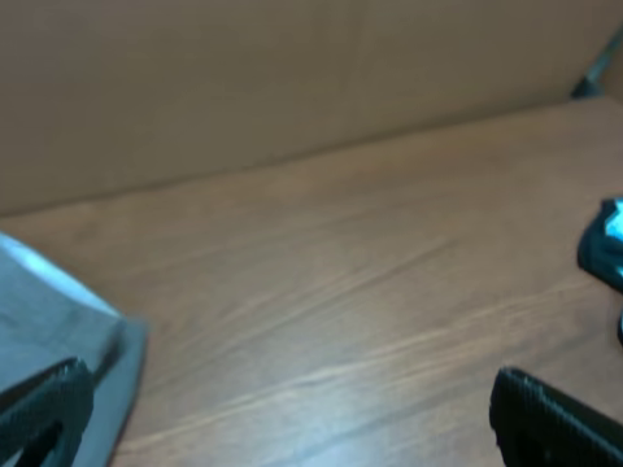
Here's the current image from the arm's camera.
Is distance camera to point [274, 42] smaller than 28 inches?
yes
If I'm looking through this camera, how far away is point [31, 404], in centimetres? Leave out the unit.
7.2
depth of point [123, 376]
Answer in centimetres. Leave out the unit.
41.7
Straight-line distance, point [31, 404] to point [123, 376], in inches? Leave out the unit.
15.4
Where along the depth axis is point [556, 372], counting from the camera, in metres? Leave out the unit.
0.511
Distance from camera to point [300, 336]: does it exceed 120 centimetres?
no
